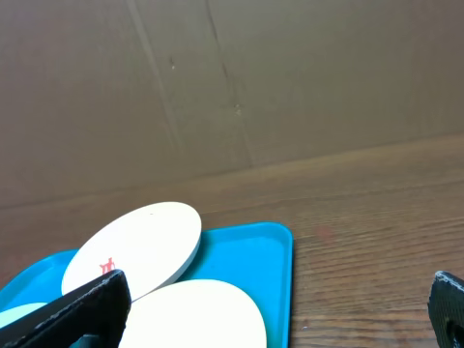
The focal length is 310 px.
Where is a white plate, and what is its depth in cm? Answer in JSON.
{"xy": [146, 243], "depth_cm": 46.9}
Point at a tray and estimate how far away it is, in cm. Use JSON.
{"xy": [252, 261], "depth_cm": 38.7}
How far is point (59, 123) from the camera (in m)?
0.68
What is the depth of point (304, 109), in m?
0.59
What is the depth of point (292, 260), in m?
0.37
